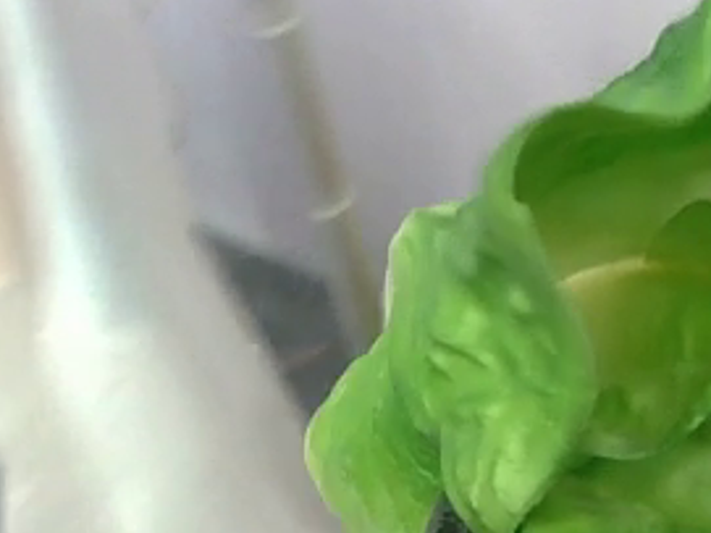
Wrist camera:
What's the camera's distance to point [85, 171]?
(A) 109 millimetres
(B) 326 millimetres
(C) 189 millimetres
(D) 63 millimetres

B

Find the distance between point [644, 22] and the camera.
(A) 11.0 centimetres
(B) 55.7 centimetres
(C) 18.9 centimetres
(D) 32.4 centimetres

B

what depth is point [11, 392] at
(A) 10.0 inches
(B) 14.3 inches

B

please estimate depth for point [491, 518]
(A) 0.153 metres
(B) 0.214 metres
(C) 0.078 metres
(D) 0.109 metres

D

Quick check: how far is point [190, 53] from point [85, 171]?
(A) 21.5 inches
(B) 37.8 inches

A

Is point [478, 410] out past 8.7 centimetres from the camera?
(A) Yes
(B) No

A

